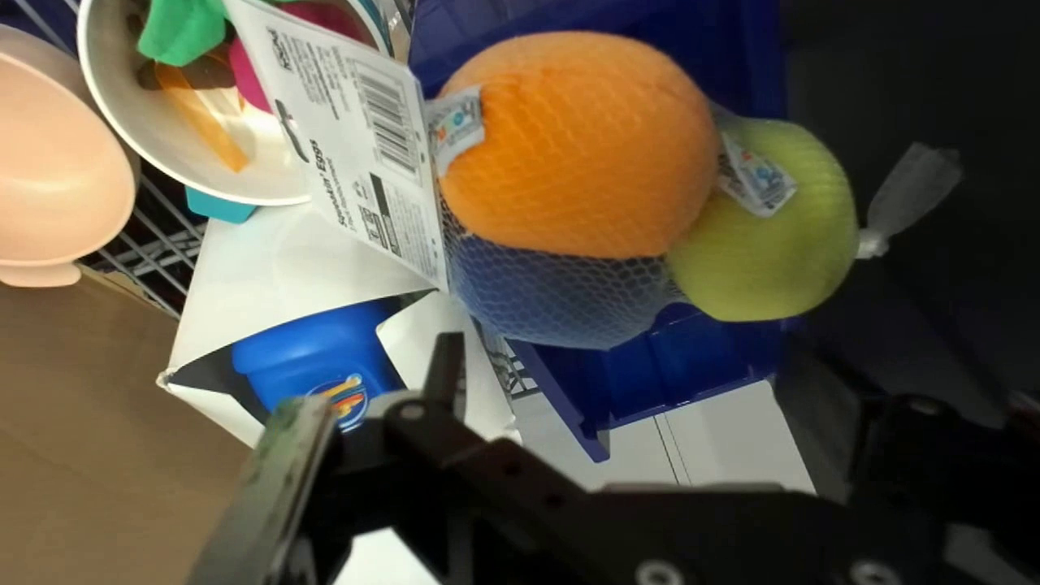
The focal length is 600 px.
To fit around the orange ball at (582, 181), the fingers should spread 63 mm.
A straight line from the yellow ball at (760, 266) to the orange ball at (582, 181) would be 60 mm long.
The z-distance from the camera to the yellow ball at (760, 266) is 170 mm.
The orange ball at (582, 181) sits 151 mm from the camera.
